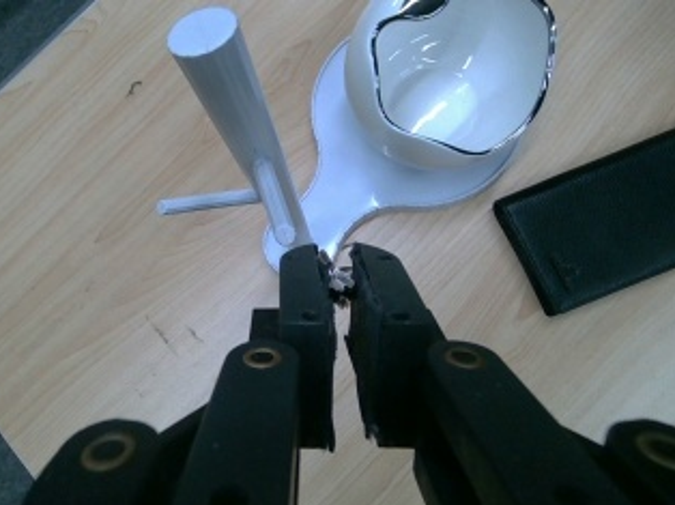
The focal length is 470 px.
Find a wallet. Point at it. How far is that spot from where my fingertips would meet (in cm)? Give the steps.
Where the fingertips would meet: pixel (330, 284), depth ≈ 11.2 cm
Wallet: pixel (635, 213), depth ≈ 33.0 cm
Ahead = object depth - fingertip depth = 33.0 - 11.2 = 21.8 cm
Right of the fingertips ≈ 23.9 cm
Down from the fingertips ≈ -3.8 cm
Total distance = sqrt(ahead^2 + right^2 + down^2) = sqrt(21.8^2 + 23.9^2 + (-3.8)^2) = 32.6 cm
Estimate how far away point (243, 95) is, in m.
0.139
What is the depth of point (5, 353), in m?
0.381
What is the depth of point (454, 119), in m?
0.357
